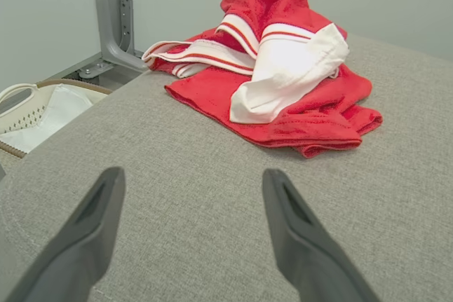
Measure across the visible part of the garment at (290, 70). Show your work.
Physical size ≈ 12.6 cm
Opposite edges: (218, 120), (346, 33)
Apparent size = √((346 - 218)² + (120 - 33)²) = 155 px
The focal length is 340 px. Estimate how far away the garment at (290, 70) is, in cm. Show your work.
Depth = focal length · physical size / apparent size = 340 · 12.6 / 155 = 27.6 cm
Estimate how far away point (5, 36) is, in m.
0.72
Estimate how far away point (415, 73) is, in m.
0.36
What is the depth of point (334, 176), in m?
0.24
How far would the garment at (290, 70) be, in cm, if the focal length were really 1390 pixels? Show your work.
Depth = focal length · physical size / apparent size = 1390 · 12.6 / 155 = 113.0 cm
